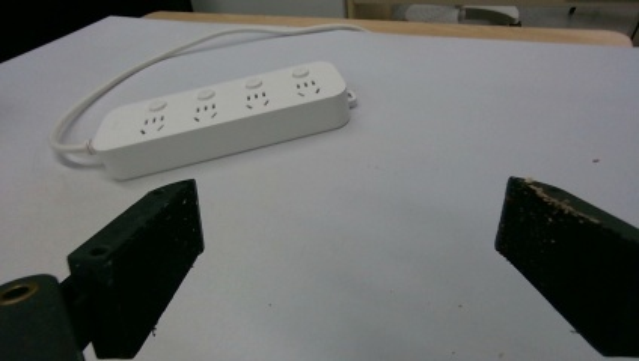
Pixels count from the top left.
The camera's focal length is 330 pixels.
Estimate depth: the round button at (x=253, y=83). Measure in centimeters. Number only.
27.9
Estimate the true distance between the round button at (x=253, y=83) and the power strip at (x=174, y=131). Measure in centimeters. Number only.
7.9
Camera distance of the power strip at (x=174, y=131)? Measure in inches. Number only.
9.6
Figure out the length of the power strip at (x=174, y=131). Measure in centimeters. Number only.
19.5
